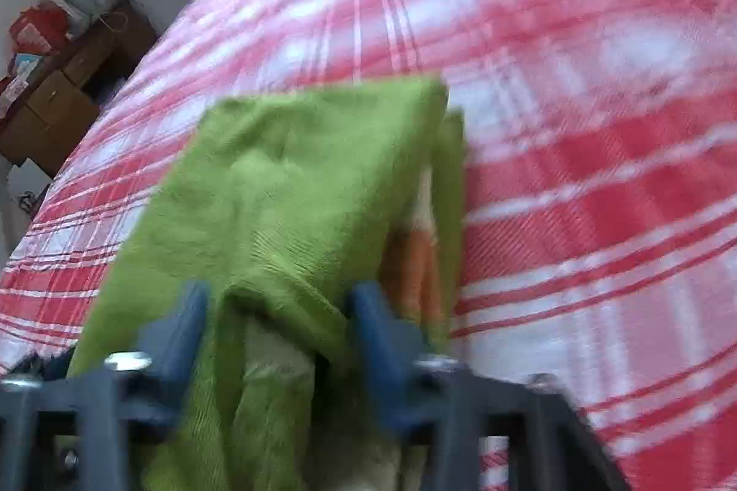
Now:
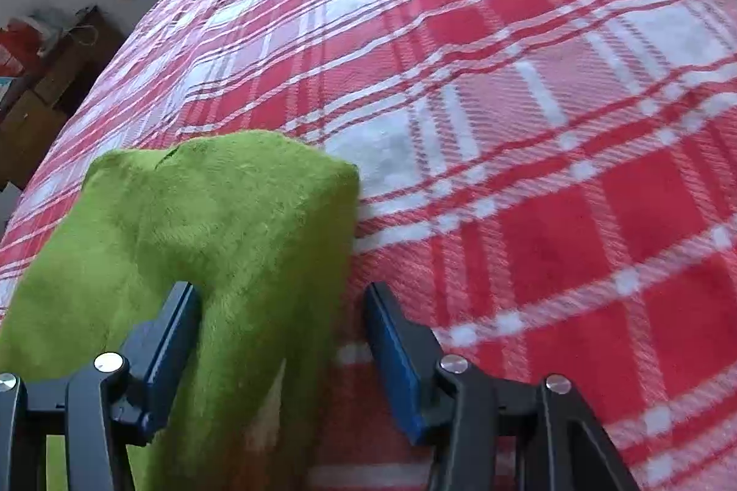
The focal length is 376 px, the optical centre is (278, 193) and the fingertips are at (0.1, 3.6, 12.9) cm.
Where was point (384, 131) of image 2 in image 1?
[474, 93]
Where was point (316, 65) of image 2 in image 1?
[410, 48]
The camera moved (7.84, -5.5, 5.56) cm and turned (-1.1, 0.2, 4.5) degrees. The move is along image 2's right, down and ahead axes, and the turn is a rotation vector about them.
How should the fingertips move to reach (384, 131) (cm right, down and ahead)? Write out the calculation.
In image 1: (474, 93)
Lens distortion: too large to triangulate
Estimated depth: about 16.6 cm
Right of the camera: about 4.9 cm
Down from the camera: about -2.8 cm
From the fingertips = (right, down, depth) - fingertips = (4.9, -2.8, 16.6) - (0.1, 3.6, 12.9) = (4.8, -6.4, 3.7) cm
Is that point where the fingertips would close? no
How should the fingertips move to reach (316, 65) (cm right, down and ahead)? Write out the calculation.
In image 1: (410, 48)
Lens distortion: too large to triangulate
Estimated depth: about 23.3 cm
Right of the camera: about 2.5 cm
Down from the camera: about -8.3 cm
From the fingertips = (right, down, depth) - fingertips = (2.5, -8.3, 23.3) - (0.1, 3.6, 12.9) = (2.4, -11.9, 10.4) cm
Is that point where the fingertips would close? no
